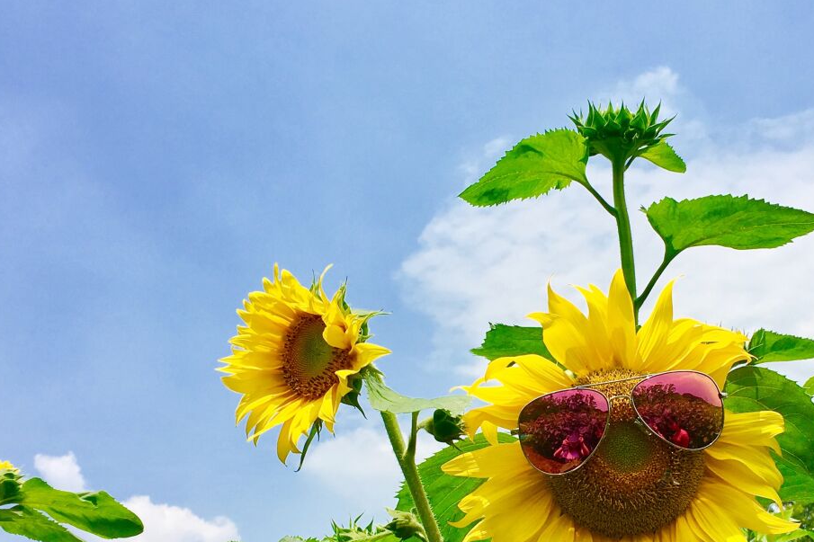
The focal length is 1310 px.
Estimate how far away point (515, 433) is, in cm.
86.5
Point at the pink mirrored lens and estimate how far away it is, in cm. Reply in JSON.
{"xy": [562, 429], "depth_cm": 86.1}
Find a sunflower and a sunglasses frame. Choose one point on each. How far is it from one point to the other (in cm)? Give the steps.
Sunflower: at (630, 466), depth ≈ 90.2 cm
Sunglasses frame: at (634, 413), depth ≈ 87.6 cm
Gap in the image plane ≈ 3.7 cm
Depth gap = 90.2 - 87.6 = 2.6 cm
Straight-line distance = sqrt(gap in the image plane^2 + depth gap^2) = sqrt(3.7^2 + 2.6^2) = 4.5 cm
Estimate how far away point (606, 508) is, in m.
0.905
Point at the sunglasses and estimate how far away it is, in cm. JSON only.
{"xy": [591, 409], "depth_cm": 86.2}
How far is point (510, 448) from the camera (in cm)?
87.1
